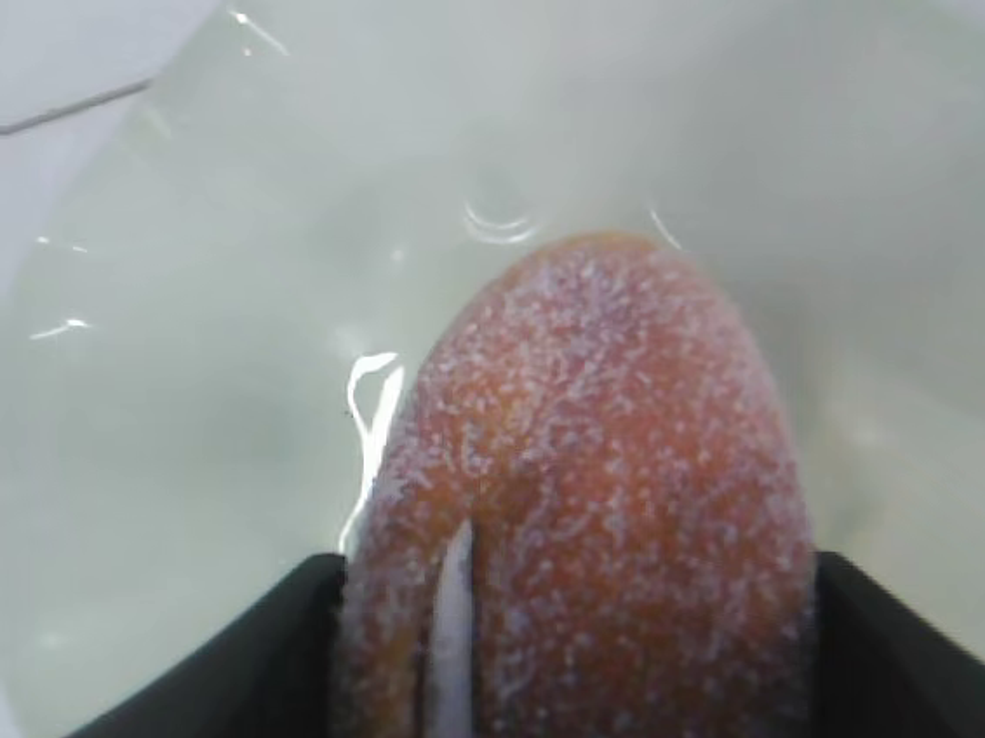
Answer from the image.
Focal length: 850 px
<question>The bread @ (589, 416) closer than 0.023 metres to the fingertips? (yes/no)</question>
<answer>no</answer>
